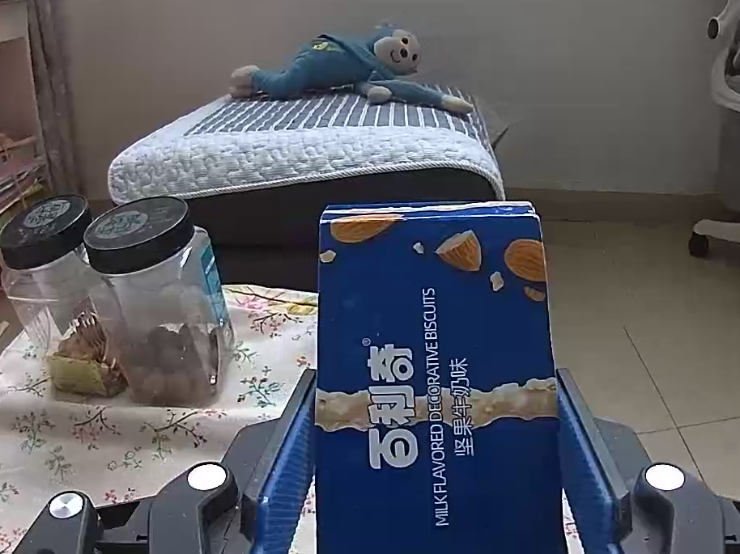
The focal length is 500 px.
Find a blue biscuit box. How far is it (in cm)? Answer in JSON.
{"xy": [436, 371], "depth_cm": 10.6}
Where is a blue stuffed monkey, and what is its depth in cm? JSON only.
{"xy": [368, 68], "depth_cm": 86.4}
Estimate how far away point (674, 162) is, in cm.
128.2
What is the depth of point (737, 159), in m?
1.19
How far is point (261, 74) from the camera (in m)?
0.84
